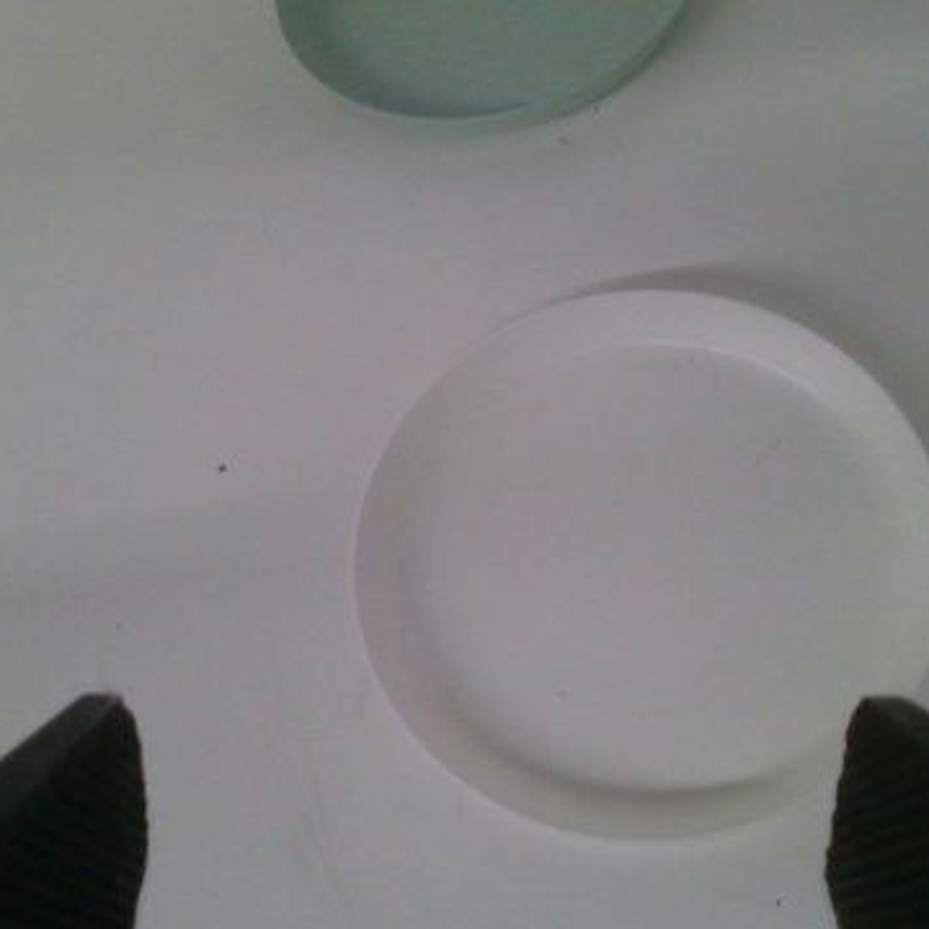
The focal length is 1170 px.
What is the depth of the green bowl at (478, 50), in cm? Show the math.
Physical size ≈ 14.5 cm
Edge pixels: (300, 64), (646, 64)
Size in the image = 646 - 300 = 346 px
Depth = focal length · physical size / size in the image = 1170 · 14.5 / 346 = 49.0 cm
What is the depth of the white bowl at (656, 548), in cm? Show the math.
Physical size ≈ 19.1 cm
Edge pixels: (455, 775), (843, 353)
Size in the image = √((843 - 455)² + (775 - 353)²) = 573 px
Depth = focal length · physical size / size in the image = 1170 · 19.1 / 573 = 39.0 cm
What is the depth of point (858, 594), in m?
0.373
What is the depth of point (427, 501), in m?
0.419
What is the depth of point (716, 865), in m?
0.352
